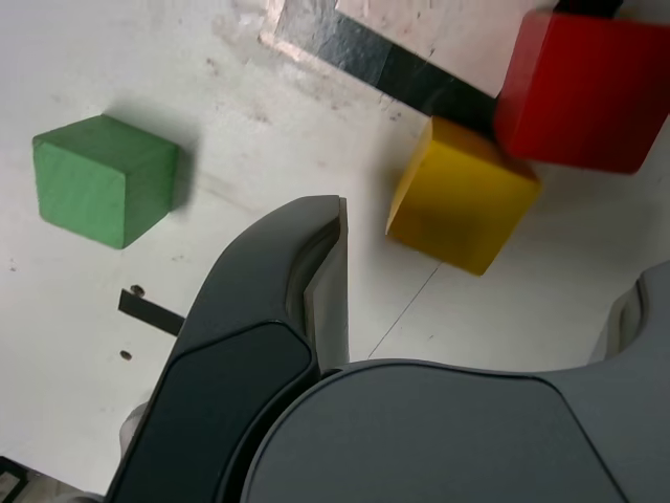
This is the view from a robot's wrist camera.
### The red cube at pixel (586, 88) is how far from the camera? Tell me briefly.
The depth of the red cube at pixel (586, 88) is 117 mm.

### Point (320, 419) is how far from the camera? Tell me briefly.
The depth of point (320, 419) is 58 mm.

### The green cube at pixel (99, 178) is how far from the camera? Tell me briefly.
The depth of the green cube at pixel (99, 178) is 164 mm.

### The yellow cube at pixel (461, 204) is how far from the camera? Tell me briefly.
The depth of the yellow cube at pixel (461, 204) is 141 mm.

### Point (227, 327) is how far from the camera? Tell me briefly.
The depth of point (227, 327) is 77 mm.

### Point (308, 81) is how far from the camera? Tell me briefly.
The depth of point (308, 81) is 167 mm.

